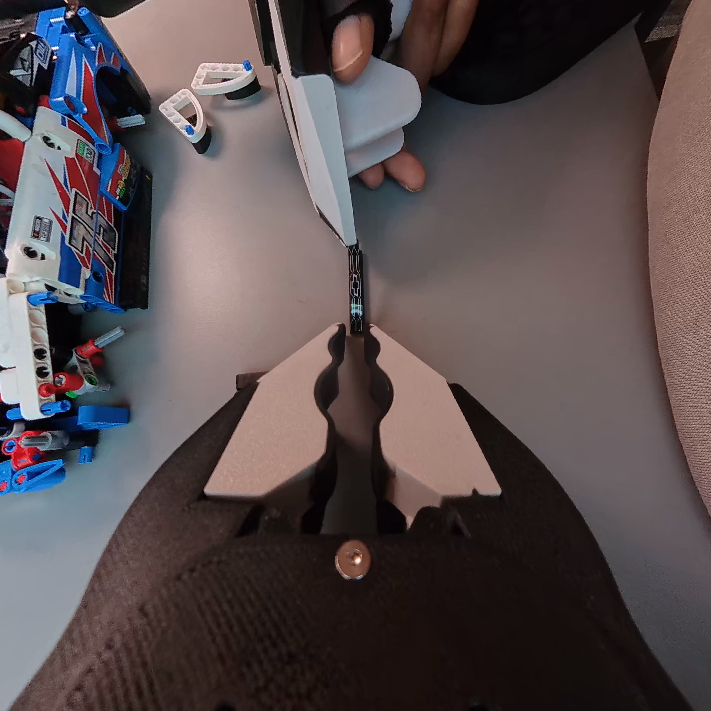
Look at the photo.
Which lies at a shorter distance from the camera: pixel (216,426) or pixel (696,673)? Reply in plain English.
Pixel (216,426) is in front.

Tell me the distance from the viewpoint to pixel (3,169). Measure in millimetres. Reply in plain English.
Around 147 millimetres.

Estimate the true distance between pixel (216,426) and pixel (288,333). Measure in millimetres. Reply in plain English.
Approximately 87 millimetres.

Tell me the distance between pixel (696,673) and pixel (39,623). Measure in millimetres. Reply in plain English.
Best guess: 270 millimetres.

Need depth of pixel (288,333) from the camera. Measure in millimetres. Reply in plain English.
161 millimetres.

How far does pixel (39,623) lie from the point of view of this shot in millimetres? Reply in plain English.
Roughly 134 millimetres from the viewpoint.

